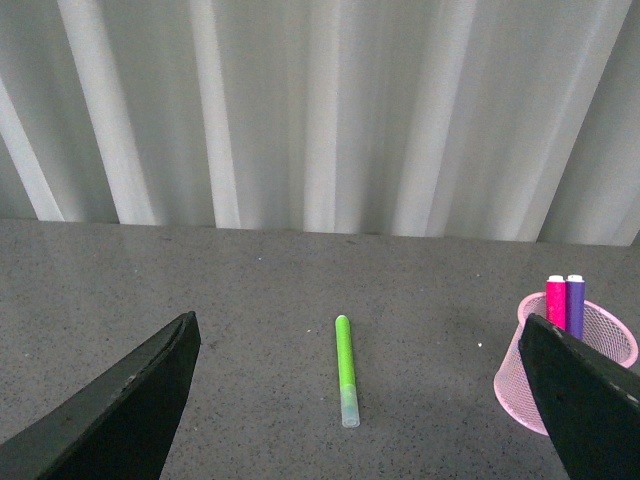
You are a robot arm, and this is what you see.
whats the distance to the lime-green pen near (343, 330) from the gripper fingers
About 35.6 centimetres straight-line.
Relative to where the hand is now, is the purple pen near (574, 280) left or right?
Right.
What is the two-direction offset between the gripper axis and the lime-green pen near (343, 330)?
Shift 1.8 centimetres right and 23.8 centimetres down.
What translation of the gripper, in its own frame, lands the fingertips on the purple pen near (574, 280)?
Move 21.3 centimetres right, 12.9 centimetres down and 20.5 centimetres forward.
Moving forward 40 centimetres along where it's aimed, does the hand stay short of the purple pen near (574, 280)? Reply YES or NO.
NO
